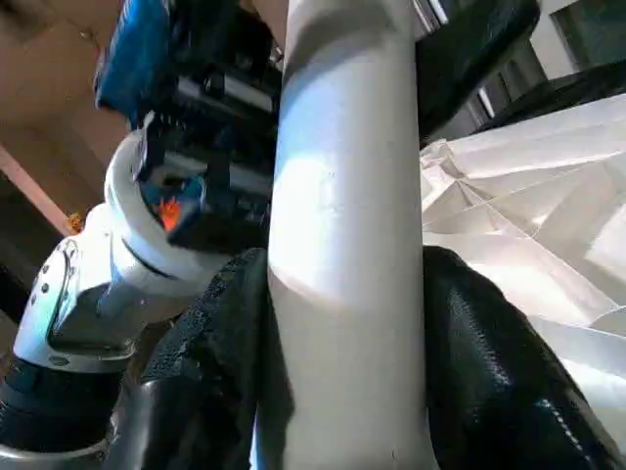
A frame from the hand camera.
What's the z-distance of the leg @ x=352, y=246 from the camera (inches)? Digits only.

3.4

Looking at this photo, what's the depth of pixel x=336, y=85 (inches)? Digits only.

3.9

Find the distance between pixel x=424, y=322 and the camera. I need it in inches. Digits only.

3.6

Please compare pixel x=155, y=383 and pixel x=344, y=40 and say which is nearer to the camera.

pixel x=155, y=383

How far is pixel x=364, y=425 from where the picture was taken (inches)? Digits only.

3.1

What's the depth of pixel x=502, y=391 in this frame (inches)? Digits only.

2.6

In this image, is pixel x=405, y=440 over 4 inches away from the camera?

No.

